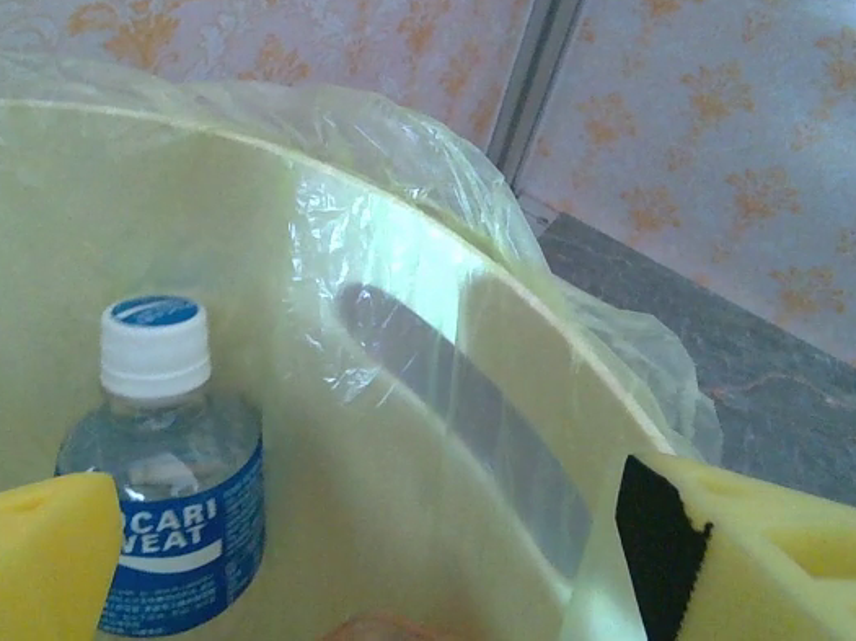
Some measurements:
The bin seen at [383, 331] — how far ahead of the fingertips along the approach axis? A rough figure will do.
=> 6 centimeters.
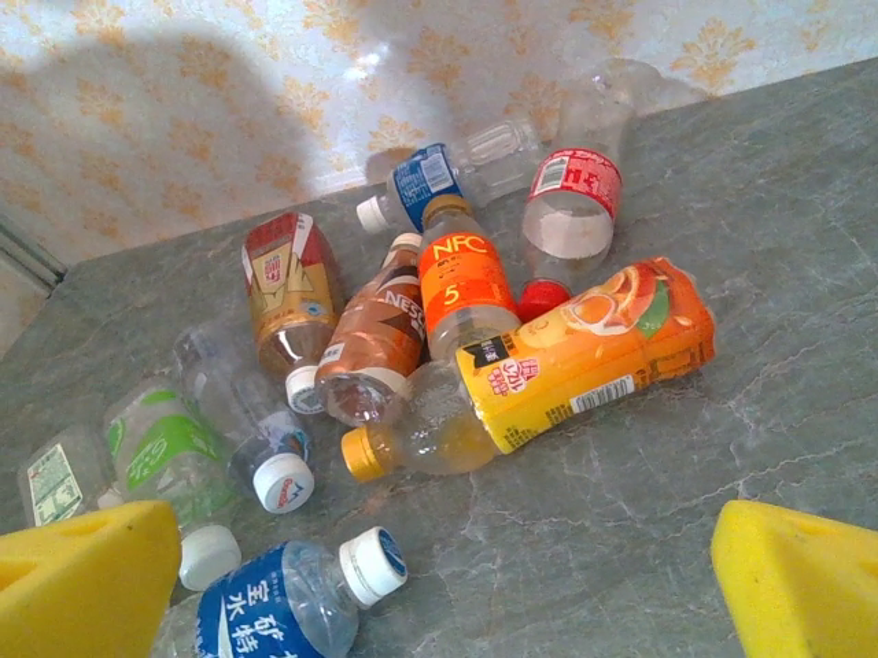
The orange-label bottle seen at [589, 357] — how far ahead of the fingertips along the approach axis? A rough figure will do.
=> 16 centimeters.
